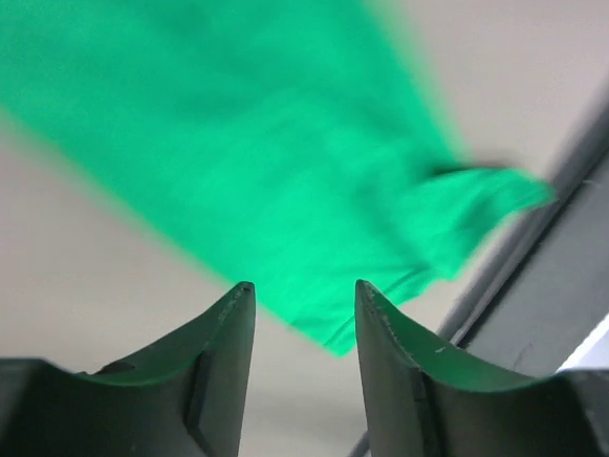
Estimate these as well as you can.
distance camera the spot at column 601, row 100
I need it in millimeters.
287 millimeters

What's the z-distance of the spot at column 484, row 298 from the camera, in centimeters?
36.1 centimeters

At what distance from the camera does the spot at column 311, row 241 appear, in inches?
11.7 inches

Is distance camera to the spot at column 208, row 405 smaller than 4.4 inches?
Yes

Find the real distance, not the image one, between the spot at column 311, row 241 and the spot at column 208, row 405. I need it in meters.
0.221 meters

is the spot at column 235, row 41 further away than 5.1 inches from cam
Yes

